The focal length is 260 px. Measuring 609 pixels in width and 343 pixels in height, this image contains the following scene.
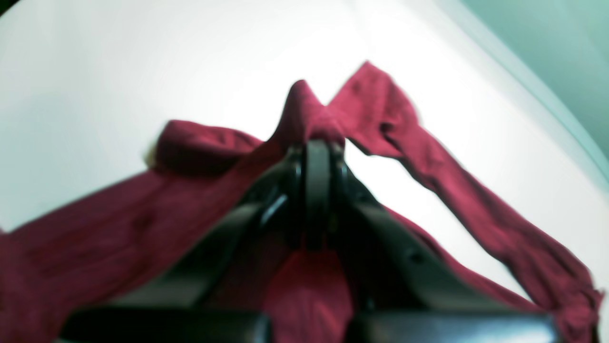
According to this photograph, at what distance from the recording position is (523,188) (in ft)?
1.077

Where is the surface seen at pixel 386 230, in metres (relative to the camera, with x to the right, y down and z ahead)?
(0.021, 0.015, 0.069)

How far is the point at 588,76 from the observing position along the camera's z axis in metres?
0.428

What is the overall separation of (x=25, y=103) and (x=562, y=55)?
0.676 metres

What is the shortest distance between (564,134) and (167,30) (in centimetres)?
59.7

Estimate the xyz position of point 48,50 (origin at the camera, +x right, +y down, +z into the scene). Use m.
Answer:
(-0.178, -0.085, 0.172)

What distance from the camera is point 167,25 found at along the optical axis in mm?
213

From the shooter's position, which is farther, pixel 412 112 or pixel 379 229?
pixel 412 112

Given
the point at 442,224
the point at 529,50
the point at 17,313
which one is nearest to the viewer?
the point at 17,313

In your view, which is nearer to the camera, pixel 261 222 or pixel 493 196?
pixel 261 222

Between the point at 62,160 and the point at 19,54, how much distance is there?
0.082m

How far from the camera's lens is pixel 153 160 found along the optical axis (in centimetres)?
17.4

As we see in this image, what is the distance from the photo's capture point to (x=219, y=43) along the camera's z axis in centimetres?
22.7

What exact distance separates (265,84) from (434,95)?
0.215m

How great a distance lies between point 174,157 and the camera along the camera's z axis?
0.176 m

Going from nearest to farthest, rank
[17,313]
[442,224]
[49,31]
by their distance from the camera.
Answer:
[17,313]
[49,31]
[442,224]

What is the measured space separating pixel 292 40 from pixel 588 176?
0.521 meters

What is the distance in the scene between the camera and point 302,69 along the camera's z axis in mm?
253

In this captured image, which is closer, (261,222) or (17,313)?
(261,222)

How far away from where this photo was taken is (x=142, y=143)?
0.175m

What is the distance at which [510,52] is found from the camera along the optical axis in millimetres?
453

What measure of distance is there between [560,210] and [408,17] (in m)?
0.338

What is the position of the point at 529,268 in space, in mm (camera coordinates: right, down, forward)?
(236, 101, 274)
